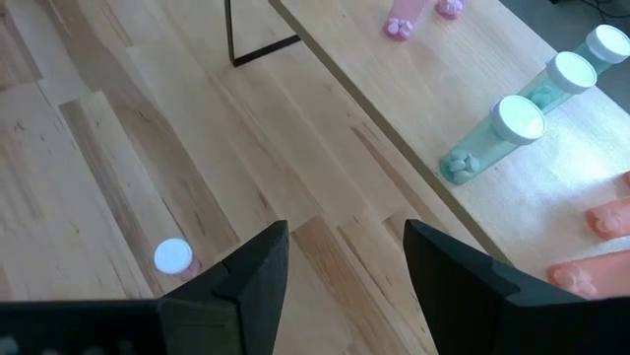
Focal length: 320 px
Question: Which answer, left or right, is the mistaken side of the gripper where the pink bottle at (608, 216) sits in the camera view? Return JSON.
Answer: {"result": "left"}

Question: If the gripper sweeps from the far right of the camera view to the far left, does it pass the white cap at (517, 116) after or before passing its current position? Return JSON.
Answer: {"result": "before"}

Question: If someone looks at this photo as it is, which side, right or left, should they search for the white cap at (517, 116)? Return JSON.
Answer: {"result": "right"}

